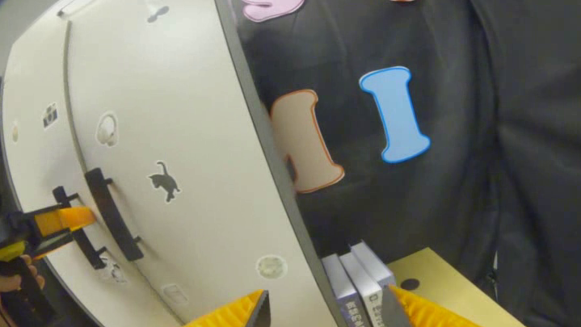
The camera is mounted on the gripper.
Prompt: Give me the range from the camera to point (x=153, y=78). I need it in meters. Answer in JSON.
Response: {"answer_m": 0.290}

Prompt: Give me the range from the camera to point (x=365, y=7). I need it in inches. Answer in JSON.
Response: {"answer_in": 23.6}

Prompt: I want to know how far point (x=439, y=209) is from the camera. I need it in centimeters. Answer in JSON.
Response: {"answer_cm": 64.7}

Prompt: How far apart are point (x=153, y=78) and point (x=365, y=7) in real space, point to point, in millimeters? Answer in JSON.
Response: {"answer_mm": 624}

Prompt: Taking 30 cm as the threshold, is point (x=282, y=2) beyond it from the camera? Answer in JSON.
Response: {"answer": true}

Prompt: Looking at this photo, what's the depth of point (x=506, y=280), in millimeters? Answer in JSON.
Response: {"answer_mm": 567}

